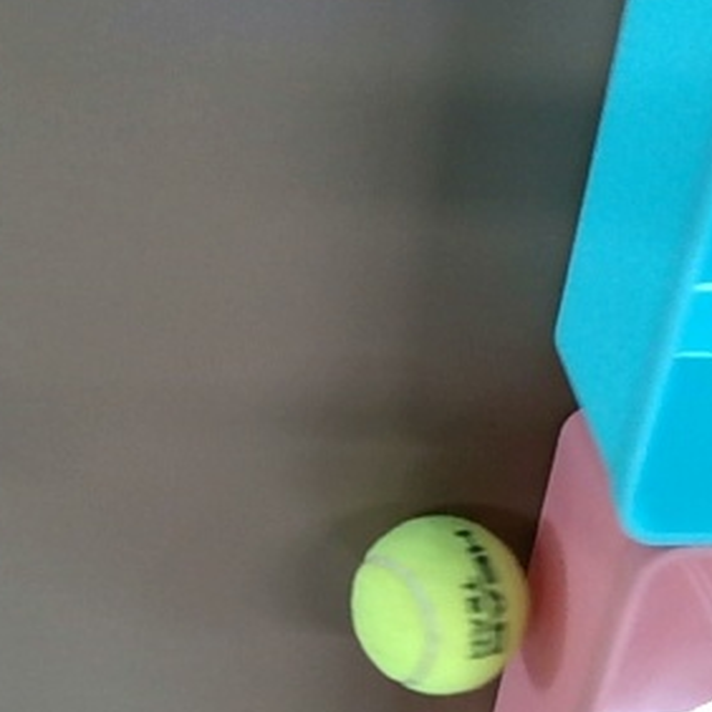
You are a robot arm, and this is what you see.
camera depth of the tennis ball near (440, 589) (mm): 338
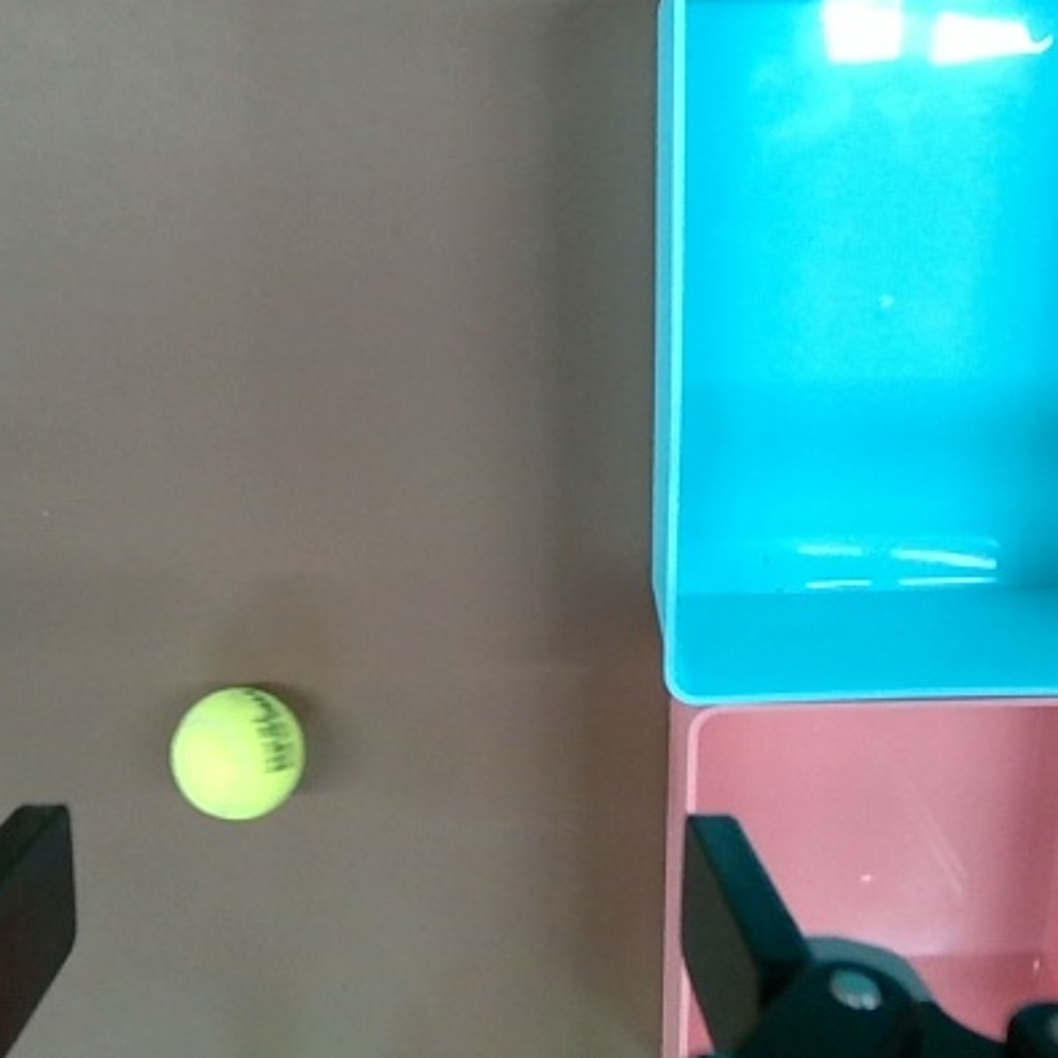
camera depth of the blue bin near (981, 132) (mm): 483
